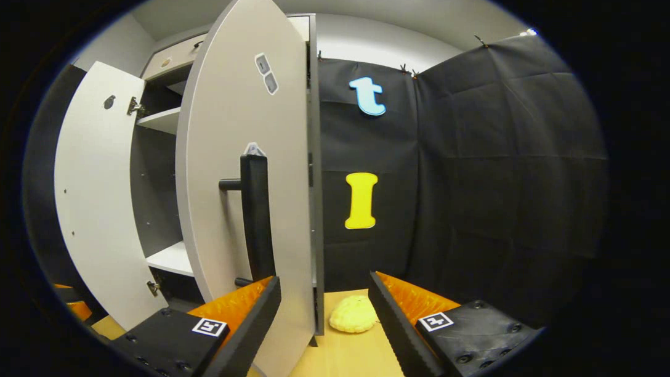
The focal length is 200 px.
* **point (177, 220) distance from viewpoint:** 53 cm
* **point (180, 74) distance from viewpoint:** 33 cm
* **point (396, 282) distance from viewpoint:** 12 cm
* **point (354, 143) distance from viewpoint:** 95 cm
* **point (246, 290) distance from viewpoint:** 11 cm
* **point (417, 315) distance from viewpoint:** 8 cm
